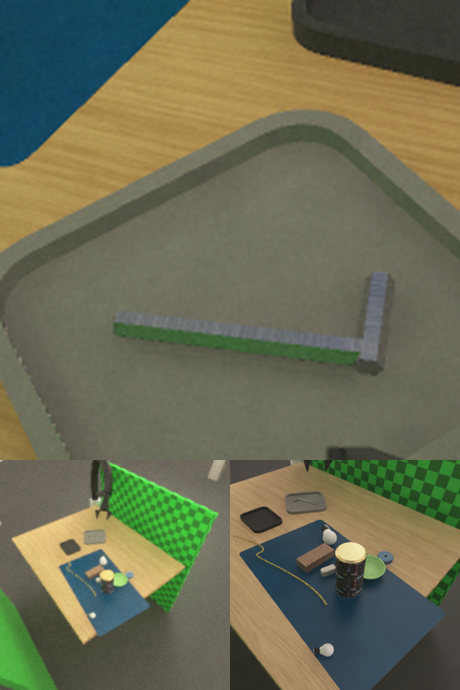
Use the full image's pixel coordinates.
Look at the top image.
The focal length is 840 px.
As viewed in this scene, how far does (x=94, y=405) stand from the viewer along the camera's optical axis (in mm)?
245

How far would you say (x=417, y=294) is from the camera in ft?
0.85

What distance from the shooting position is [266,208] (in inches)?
11.42

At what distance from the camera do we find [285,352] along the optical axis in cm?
24.4

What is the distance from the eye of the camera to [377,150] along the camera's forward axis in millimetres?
291

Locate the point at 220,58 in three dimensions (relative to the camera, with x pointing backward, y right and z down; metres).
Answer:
(-0.354, -0.005, -0.071)

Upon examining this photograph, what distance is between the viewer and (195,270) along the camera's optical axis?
0.902ft

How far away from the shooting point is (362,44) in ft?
1.09

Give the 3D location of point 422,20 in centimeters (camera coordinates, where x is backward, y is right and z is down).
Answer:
(-34.9, 7.6, -8.3)

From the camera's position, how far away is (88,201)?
1.008ft
